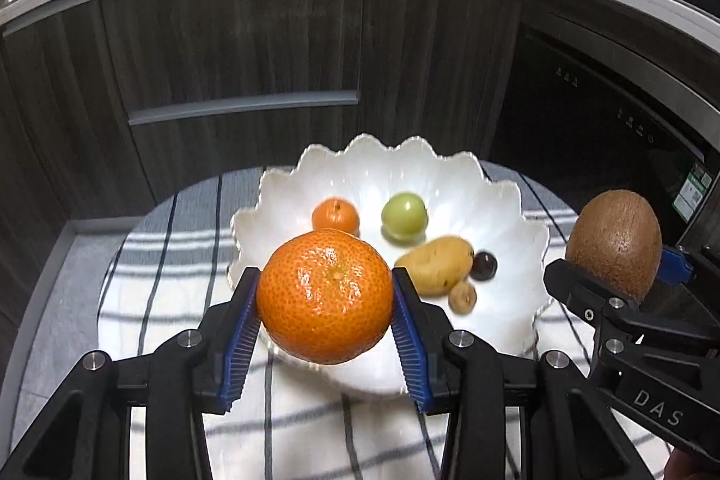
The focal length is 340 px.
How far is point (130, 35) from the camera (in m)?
0.610
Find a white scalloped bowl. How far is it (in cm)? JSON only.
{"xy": [471, 207], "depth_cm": 34.1}
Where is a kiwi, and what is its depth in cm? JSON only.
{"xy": [611, 239], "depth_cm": 10.5}
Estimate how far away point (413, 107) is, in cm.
82.8
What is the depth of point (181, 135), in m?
0.791
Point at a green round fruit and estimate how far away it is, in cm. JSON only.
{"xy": [405, 214], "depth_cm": 31.7}
